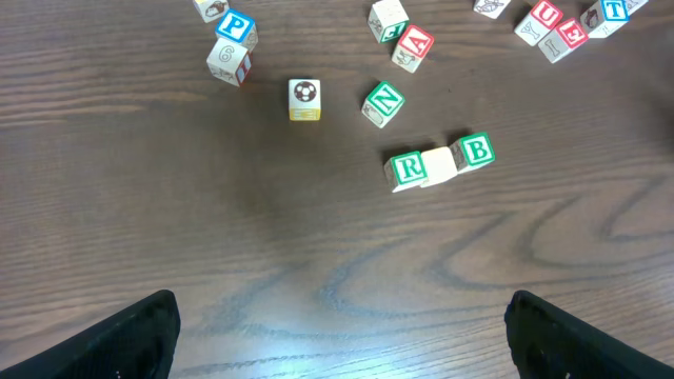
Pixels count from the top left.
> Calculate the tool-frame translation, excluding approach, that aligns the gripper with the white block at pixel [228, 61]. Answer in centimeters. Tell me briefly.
Go 10.6 centimetres to the left and 3.9 centimetres up.
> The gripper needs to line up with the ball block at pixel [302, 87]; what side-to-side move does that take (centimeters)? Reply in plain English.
For the ball block at pixel [302, 87]: 3.5 centimetres to the left.
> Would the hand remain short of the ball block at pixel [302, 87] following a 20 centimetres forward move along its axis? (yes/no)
Yes.
